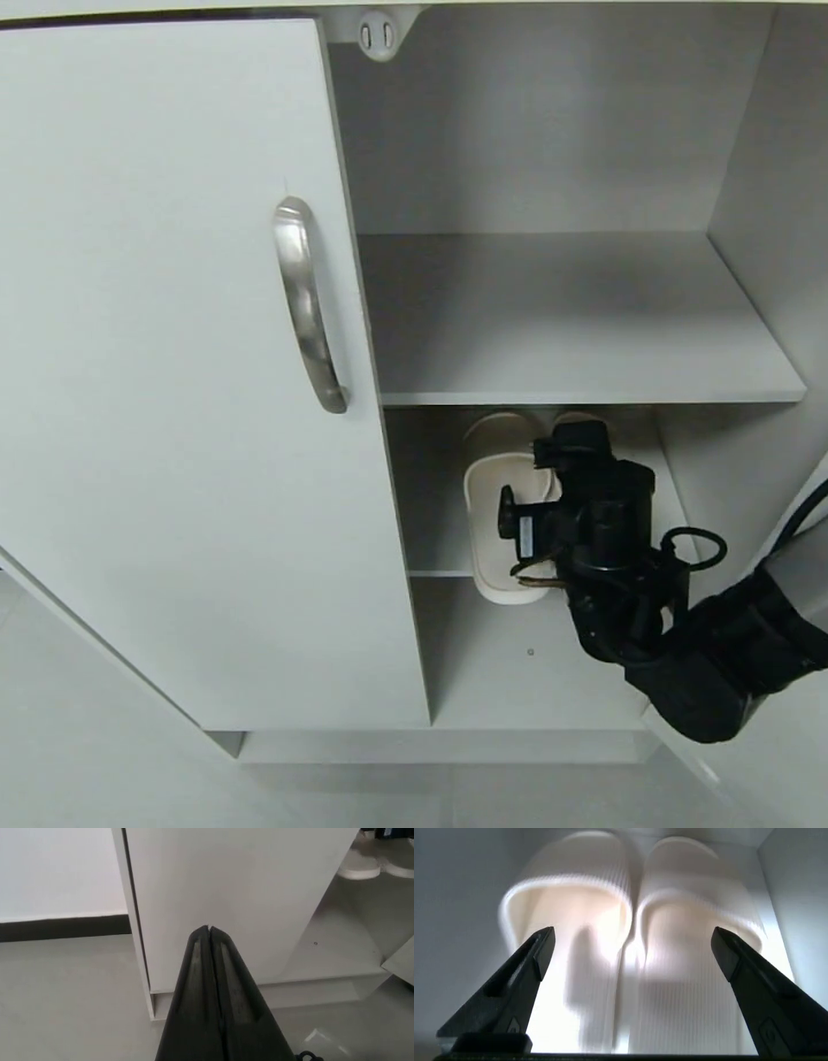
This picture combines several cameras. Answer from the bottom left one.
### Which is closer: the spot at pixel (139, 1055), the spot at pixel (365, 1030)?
spot at pixel (139, 1055)

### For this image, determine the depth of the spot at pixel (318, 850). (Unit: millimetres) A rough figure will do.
280

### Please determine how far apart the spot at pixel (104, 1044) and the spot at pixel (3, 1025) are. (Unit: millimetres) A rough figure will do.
201

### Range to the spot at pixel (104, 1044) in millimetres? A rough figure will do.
516

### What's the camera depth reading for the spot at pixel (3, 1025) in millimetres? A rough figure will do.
511

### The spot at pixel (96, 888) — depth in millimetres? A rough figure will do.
544

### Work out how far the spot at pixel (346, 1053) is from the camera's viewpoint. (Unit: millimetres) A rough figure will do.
563

